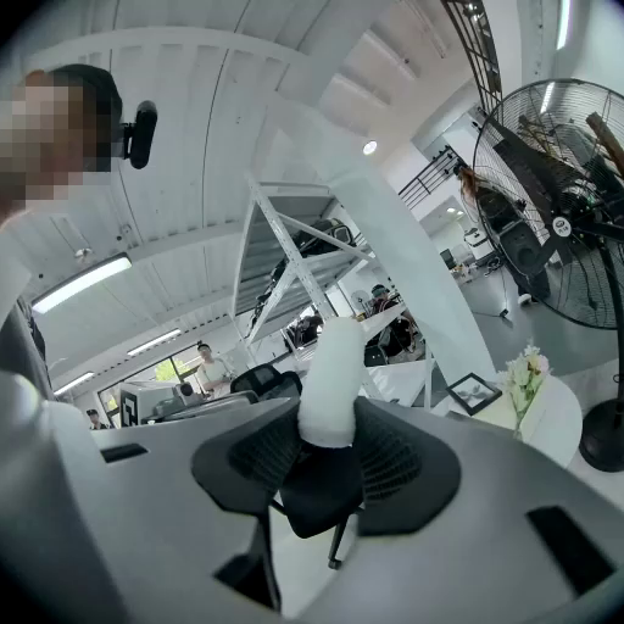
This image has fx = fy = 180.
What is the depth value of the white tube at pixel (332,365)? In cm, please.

10.9 cm

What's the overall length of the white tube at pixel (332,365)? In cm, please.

8.2 cm

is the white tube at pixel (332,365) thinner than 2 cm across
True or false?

False

